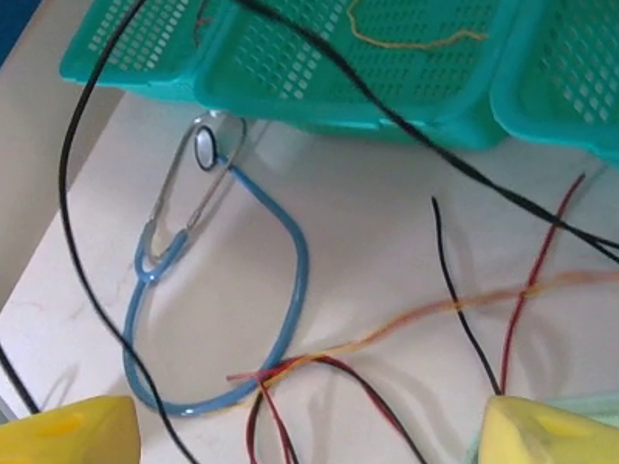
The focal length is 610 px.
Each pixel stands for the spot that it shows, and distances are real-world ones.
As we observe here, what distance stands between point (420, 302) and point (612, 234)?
127 millimetres

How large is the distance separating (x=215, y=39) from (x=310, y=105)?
148mm

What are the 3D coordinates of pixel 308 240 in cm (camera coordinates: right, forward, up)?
(-0.1, 50.0, -0.7)

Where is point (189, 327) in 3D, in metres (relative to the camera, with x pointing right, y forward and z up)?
(-0.106, 0.540, -0.084)

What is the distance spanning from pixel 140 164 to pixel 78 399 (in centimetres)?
26.2

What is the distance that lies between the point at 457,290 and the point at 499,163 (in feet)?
0.312

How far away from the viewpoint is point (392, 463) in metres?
0.386

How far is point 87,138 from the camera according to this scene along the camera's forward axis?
82.0cm

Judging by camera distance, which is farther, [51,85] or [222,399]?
[51,85]

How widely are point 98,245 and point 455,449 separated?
0.461 metres

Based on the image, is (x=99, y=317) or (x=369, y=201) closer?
(x=369, y=201)

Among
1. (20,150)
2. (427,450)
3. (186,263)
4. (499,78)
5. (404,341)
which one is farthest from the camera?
(20,150)

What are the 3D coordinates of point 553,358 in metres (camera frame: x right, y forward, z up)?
(0.141, 0.355, -0.073)

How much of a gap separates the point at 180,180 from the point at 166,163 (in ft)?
0.138

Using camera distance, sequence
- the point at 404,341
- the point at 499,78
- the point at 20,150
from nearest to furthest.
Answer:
the point at 499,78 → the point at 404,341 → the point at 20,150

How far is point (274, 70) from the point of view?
1.750 ft

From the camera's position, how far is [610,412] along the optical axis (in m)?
0.250

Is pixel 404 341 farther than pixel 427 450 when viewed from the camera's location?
Yes

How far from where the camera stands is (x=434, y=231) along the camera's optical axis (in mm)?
434

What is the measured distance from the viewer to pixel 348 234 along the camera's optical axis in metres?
0.477

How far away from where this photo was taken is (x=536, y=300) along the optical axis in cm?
37.4

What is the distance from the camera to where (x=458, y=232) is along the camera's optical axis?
42.2cm

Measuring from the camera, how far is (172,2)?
73.8cm
